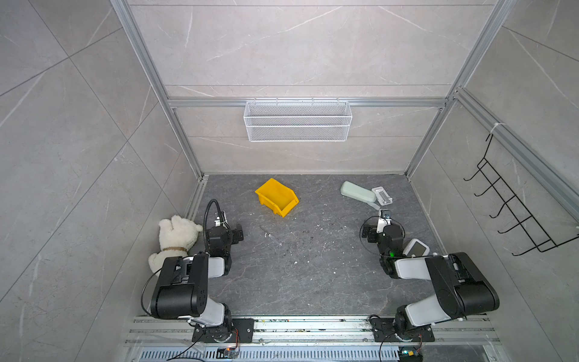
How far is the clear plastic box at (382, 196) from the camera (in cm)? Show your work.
Physical span ≈ 11.2 cm
Edges: (376, 186), (388, 205)
Span in the image = √((388 − 376)² + (205 − 186)²) = 22 px
Focal length ≈ 220 px
Depth = focal length × physical span / span in the image = 220 × 11.2 / 22 = 112.0 cm
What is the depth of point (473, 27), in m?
0.757
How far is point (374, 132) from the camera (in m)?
1.073
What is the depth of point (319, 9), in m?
0.708
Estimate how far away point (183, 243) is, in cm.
88.6
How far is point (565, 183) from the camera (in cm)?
54.5
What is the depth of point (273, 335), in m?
0.741
